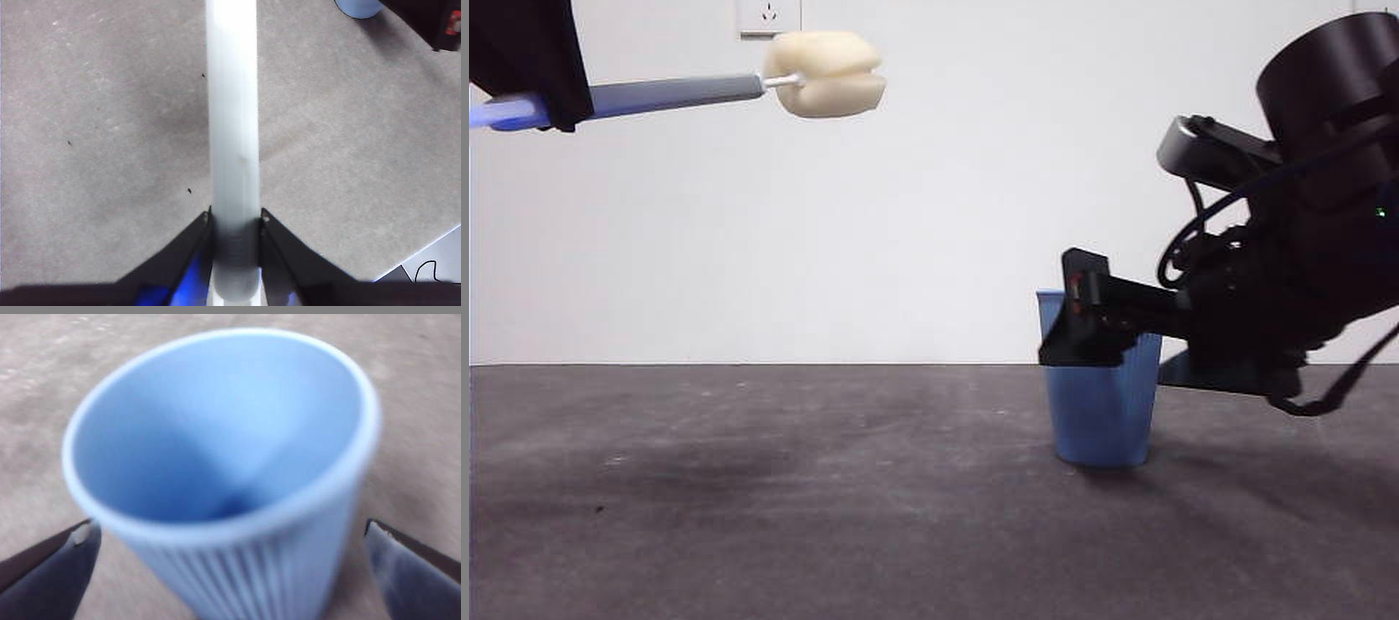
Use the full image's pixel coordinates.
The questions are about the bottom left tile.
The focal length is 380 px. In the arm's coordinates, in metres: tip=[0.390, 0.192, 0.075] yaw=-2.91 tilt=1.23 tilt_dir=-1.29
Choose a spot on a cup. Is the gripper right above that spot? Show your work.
Cup: pixel (237, 506)
Spot straight below the gripper: (248, 603)
Offset right in the picture ~ -0.001 m
Offset up in the picture ~ 0.020 m
Picture right, in the arm's axes = (cos(yaw), sin(yaw)) = (cos(-2.91), sin(-2.91)) = (-0.973, -0.230)
Picture up, in the arm's axes = (-sin(yaw), cos(yaw)) = (0.230, -0.973)
Move = offset right * picture right + offset up * picture up = -0.001 * (-0.973, -0.230) + 0.020 * (0.230, -0.973) = (0.006, -0.019) m
Goal = tip + move = (0.390, 0.192) + (0.006, -0.019) = (0.396, 0.173) m
Distance to move = sqrt(0.006**2 + (-0.019)**2) = 0.01992 m
Lined up (within 0.02 m)? 0.01992 < 0.02, so yes
